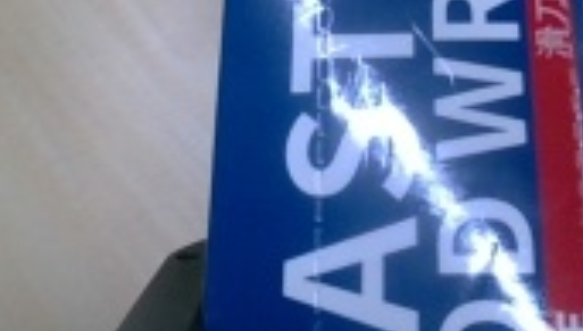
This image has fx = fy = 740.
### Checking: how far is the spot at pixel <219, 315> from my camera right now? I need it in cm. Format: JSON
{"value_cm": 7.0}

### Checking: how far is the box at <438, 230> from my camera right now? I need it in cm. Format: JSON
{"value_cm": 6.8}

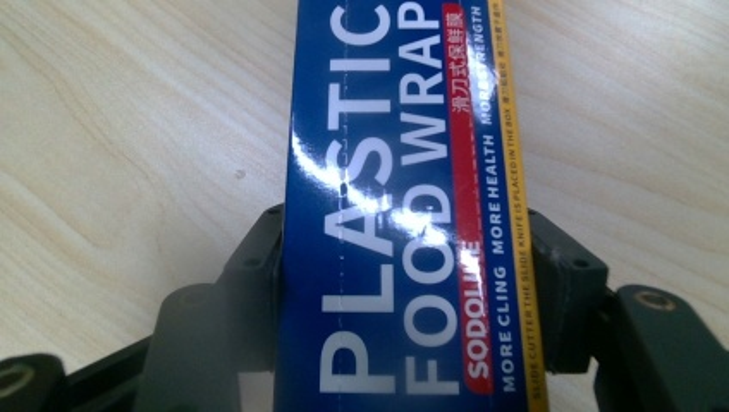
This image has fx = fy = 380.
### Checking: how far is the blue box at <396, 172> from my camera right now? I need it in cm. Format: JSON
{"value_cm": 8.0}

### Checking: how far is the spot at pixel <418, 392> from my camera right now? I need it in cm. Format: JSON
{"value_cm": 6.8}

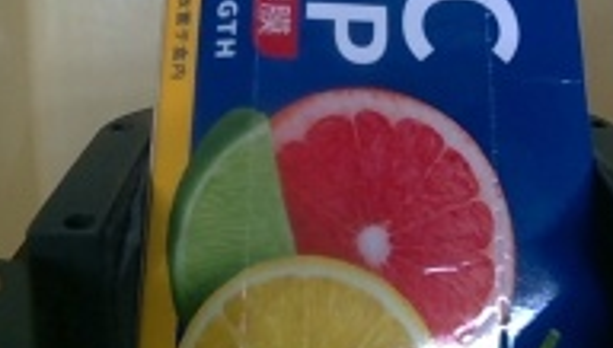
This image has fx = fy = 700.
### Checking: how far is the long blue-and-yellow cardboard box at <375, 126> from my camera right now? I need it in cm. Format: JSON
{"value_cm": 8.5}

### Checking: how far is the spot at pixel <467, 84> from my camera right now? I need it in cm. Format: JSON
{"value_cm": 8.7}

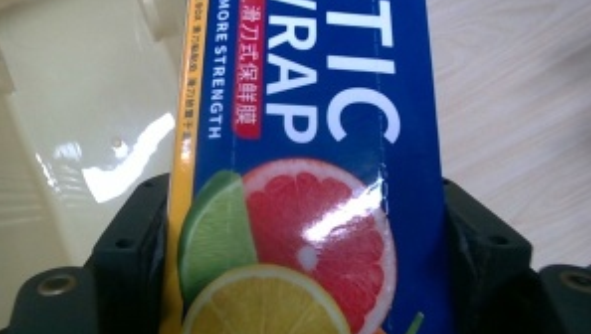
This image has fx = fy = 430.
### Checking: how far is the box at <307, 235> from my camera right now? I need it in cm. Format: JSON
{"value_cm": 8.3}

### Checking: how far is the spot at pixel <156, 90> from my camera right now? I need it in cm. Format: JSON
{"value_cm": 35.8}

